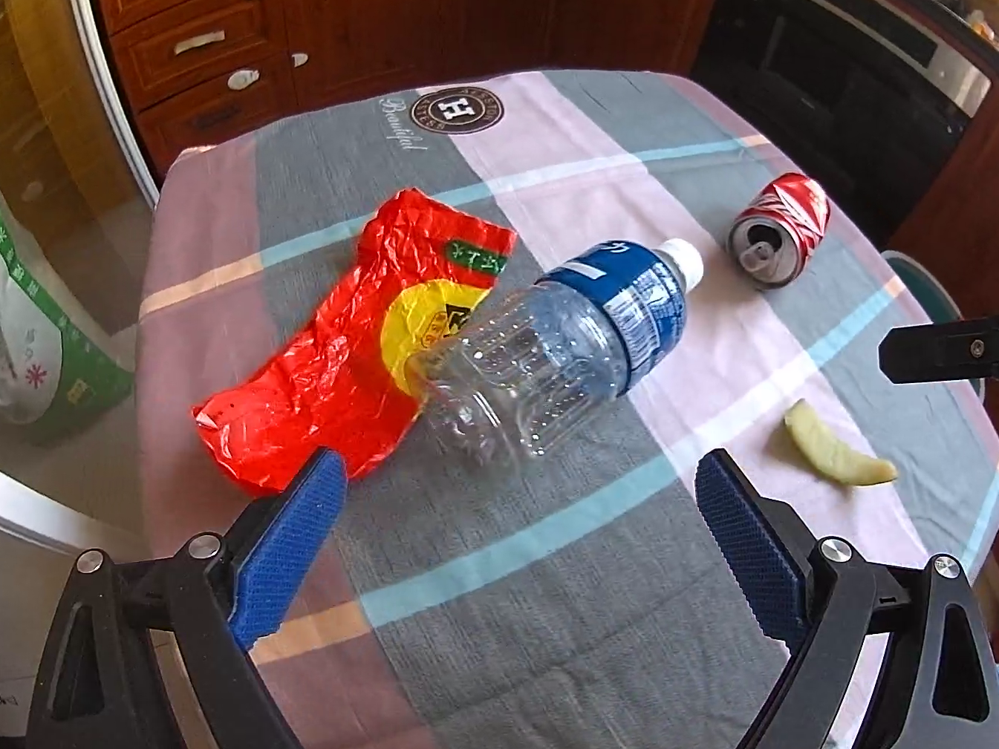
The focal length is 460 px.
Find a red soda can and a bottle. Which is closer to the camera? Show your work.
Red soda can: pixel (781, 229), depth ~ 24.4 cm
Bottle: pixel (570, 342), depth ~ 16.9 cm
Comparison: 16.9 < 24.4
Closer to the camera: bottle
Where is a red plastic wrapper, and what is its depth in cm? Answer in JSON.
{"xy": [335, 389], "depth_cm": 20.1}
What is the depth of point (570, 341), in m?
0.169
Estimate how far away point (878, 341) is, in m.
0.270
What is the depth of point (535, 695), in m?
0.143
